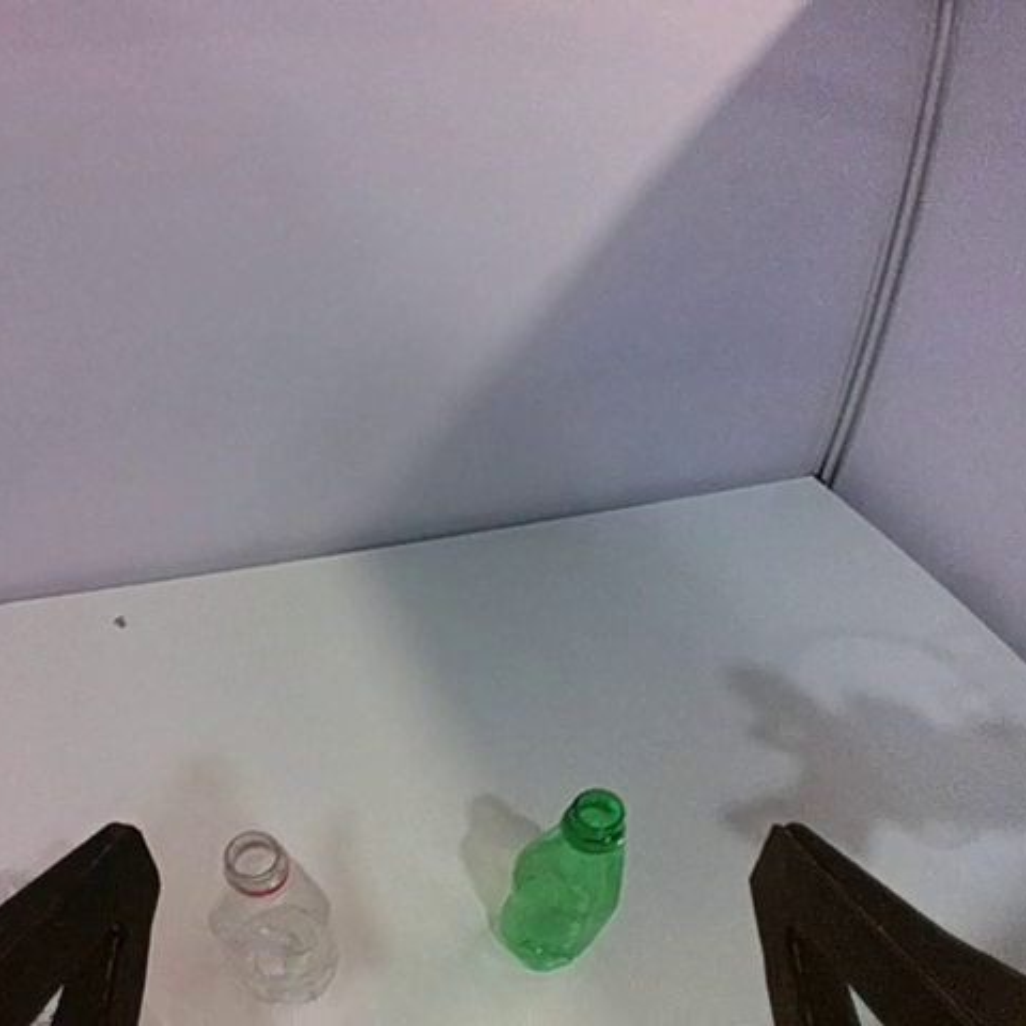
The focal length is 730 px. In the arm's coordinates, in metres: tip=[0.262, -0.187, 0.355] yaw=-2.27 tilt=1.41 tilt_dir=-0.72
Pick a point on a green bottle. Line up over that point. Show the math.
Green bottle: pixel (569, 875)
Where the gripper would land: below the image
Gap right in the image ≈ 0.091 m
Gap up in the image ≈ 0.119 m
Image right, in the arm's axes = (cos(yaw), sin(yaw)) = (cos(-2.27), sin(-2.27)) = (-0.644, -0.765)
Image up, in the arm's axes = (-sin(yaw), cos(yaw)) = (0.765, -0.644)
Move = gap right × image right + gap up × image up = 0.091 × (-0.644, -0.765) + 0.119 × (0.765, -0.644) = (0.032, -0.146) m
Goal = tip + move = (0.262, -0.187) + (0.032, -0.146) = (0.294, -0.333) m
Distance to move = √(0.032² + (-0.146)²) = 0.149 m
Already lined up (within 0.02 m)? 0.149 ≥ 0.02, so no
